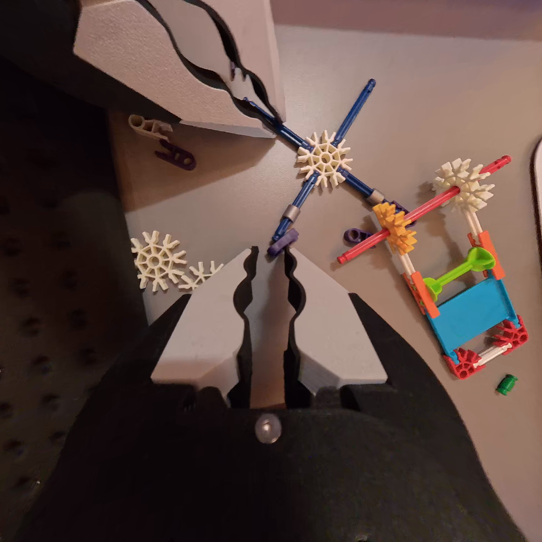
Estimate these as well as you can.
Q: Check which of point (x=282, y=168) and point (x=140, y=52) is farther from the camera.
A: point (x=282, y=168)
Q: Check which of the grey table seen at (x=410, y=102) and point (x=19, y=152) is farther from the camera.
A: grey table seen at (x=410, y=102)
Q: Check which of point (x=510, y=328) and point (x=159, y=193) is farther from the camera.
A: point (x=510, y=328)
Q: How far is point (x=8, y=503) from me, looking through this camera in mm? Number only.
A: 125
Q: Give me the depth of the grey sleeve seen at (x=290, y=213). Answer in mm. Number only.
A: 153
Q: the depth at point (x=273, y=178) in mm? Number only.
A: 157
